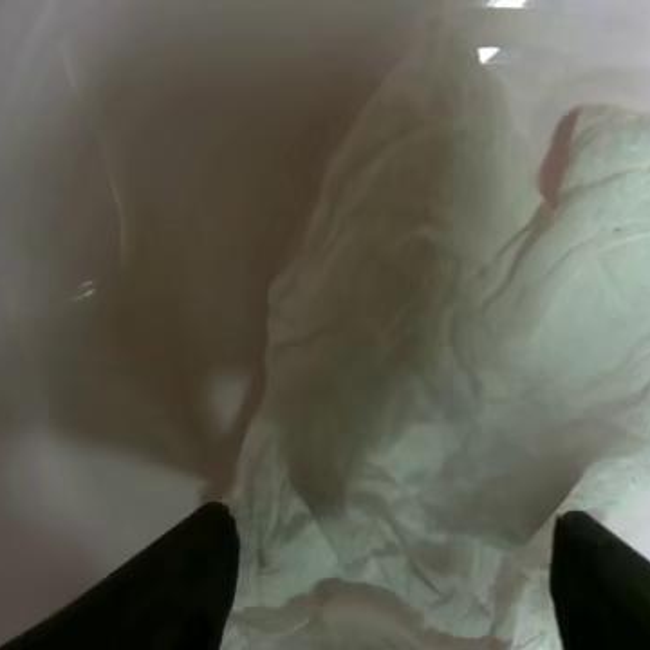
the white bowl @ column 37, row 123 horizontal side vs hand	left
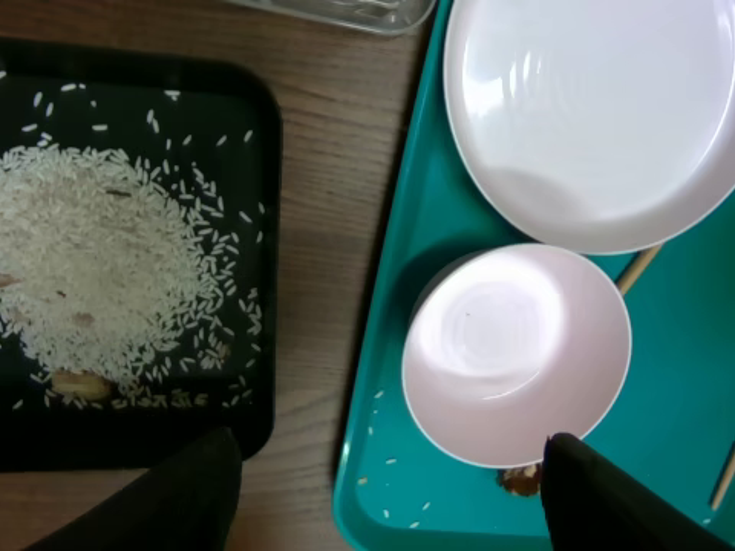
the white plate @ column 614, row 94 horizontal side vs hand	right
